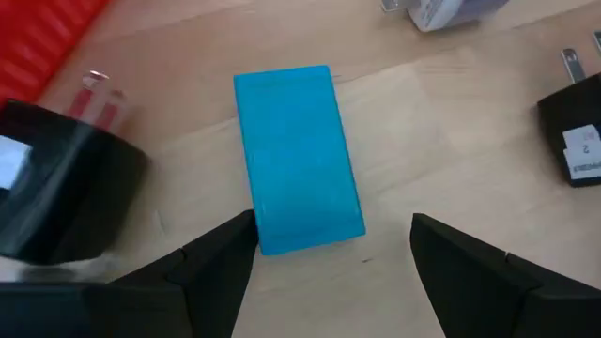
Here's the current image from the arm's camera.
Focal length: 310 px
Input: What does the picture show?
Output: A flat blue block lies on a wooden surface near two black gripper fingers, with dark plug-like objects with metal prongs around it.
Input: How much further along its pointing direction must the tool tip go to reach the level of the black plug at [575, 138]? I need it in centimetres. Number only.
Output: 2.1
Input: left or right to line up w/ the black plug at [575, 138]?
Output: right
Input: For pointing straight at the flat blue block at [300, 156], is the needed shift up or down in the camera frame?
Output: up
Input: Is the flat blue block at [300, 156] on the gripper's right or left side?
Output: left
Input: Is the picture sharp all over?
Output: No, parts are blurry
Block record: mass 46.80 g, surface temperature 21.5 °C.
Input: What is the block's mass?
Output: 46.80 g
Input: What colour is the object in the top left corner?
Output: Red
